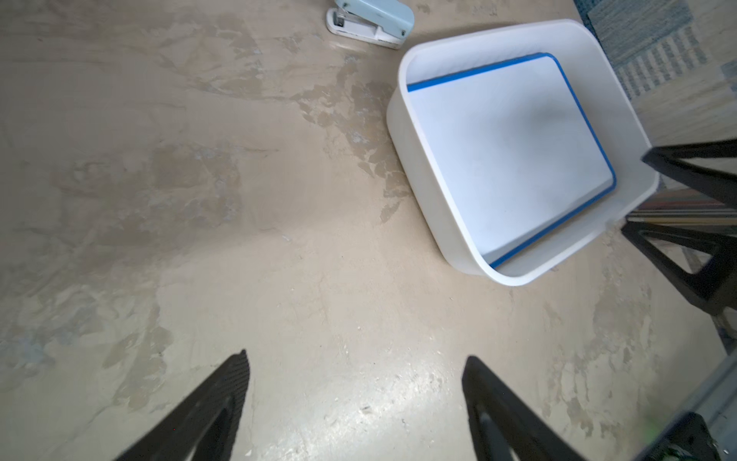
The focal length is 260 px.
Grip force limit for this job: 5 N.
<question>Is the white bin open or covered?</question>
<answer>The white bin is open at the top.</answer>
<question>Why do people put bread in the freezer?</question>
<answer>Freezing bread keeps it from going stale or mouldy for longer.</answer>
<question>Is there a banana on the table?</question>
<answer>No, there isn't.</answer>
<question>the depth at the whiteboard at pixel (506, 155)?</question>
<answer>33.3 cm</answer>
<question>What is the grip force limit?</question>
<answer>5 N</answer>
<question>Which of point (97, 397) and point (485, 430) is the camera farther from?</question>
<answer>Point (97, 397)</answer>
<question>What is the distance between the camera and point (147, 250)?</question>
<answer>22.3 cm</answer>
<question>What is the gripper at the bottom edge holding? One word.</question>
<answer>Nothing</answer>
